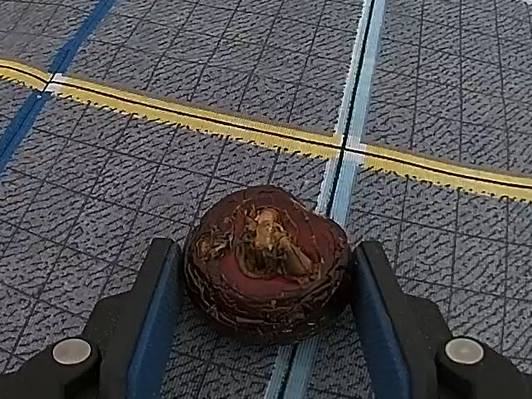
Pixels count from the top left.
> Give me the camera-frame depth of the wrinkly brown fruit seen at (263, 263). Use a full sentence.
The depth at the wrinkly brown fruit seen at (263, 263) is 10.4cm.
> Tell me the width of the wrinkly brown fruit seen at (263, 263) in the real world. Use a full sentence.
Width-wise, the wrinkly brown fruit seen at (263, 263) comes in at 3.7cm.
